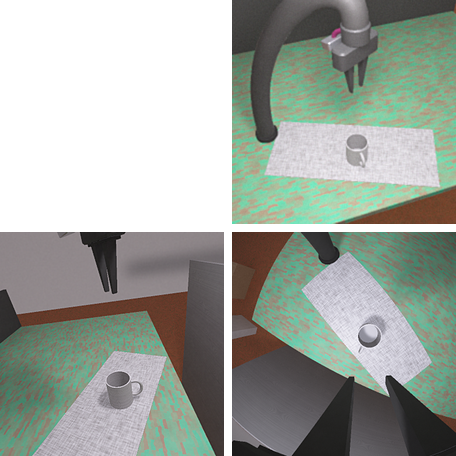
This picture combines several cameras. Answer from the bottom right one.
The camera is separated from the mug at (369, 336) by 478 millimeters.
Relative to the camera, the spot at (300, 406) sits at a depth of 614 millimeters.
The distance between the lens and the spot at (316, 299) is 483 millimeters.
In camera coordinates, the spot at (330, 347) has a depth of 518 millimeters.
